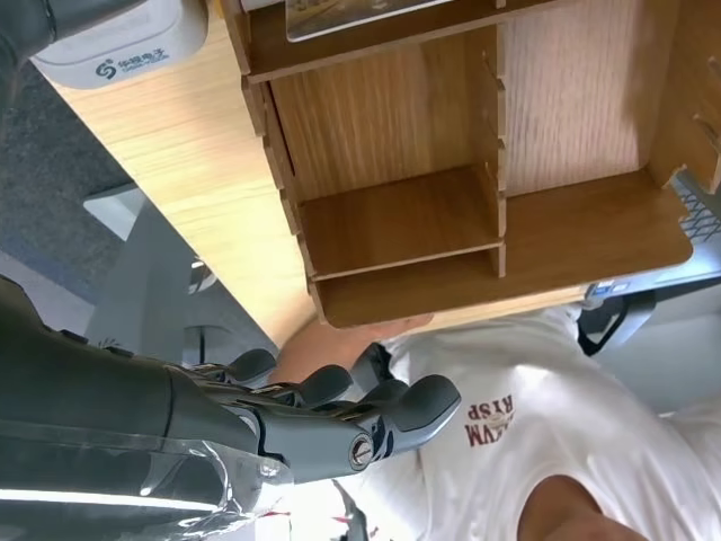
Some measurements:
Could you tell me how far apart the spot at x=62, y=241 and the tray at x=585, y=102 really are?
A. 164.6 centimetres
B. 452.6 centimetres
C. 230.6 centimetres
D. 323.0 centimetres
A.
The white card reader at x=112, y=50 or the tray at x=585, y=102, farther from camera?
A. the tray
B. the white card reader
A.
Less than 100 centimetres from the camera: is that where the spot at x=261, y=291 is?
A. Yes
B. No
A.
